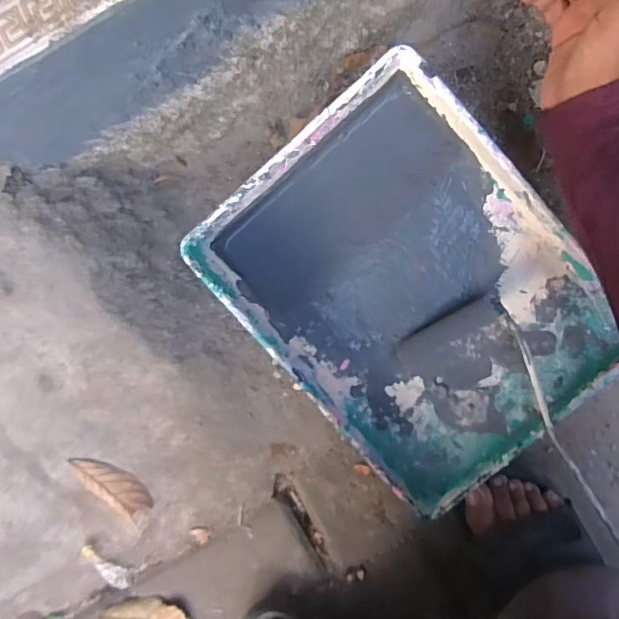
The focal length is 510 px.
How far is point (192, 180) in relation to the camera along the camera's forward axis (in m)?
0.56

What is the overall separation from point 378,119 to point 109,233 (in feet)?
0.94

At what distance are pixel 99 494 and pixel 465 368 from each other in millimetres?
409

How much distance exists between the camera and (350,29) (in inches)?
17.67

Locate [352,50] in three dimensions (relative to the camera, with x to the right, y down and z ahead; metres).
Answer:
(0.043, -0.258, 0.476)

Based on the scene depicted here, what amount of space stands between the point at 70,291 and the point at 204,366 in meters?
0.15

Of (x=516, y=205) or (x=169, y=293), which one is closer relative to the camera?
(x=516, y=205)

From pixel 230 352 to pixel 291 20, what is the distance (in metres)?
0.33

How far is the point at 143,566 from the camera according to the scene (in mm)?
626

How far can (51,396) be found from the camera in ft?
1.81

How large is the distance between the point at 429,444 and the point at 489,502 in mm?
76

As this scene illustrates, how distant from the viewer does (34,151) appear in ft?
1.47

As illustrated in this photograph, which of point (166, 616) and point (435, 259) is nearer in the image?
point (435, 259)

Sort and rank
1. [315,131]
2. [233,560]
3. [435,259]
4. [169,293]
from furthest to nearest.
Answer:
[233,560], [169,293], [435,259], [315,131]

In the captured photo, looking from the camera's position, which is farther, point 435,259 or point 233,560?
point 233,560

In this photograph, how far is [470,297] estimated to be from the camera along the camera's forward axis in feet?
1.60

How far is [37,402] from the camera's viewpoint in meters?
0.55

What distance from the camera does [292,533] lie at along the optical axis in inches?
22.82

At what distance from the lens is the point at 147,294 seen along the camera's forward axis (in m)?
0.53

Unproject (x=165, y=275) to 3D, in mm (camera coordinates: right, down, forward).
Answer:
(-145, -38, 538)

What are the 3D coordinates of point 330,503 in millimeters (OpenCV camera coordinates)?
(26, 202, 566)

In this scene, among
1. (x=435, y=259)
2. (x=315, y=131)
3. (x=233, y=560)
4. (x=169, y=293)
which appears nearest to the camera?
(x=315, y=131)

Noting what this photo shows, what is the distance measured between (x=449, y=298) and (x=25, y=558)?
541 millimetres
